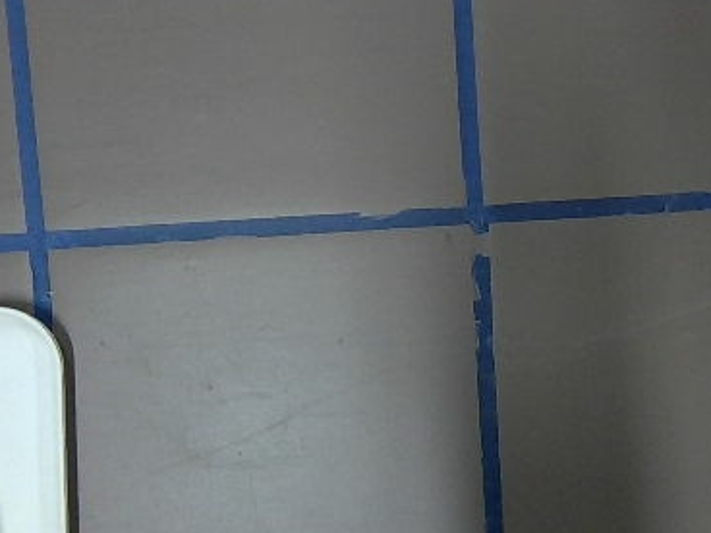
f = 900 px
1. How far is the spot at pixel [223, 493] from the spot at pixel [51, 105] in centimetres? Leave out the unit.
23.2
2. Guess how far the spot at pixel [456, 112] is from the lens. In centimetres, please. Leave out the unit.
48.1
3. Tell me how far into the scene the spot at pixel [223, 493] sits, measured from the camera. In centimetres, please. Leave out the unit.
50.1
